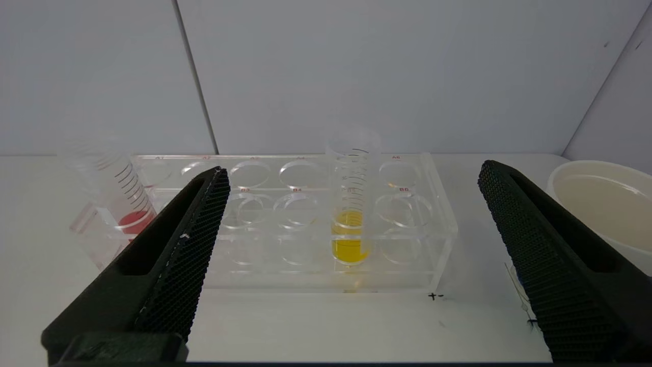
<question>Can you see a yellow tube?</question>
<answer>Yes.</answer>
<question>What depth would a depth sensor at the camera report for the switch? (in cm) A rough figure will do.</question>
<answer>Not found.</answer>
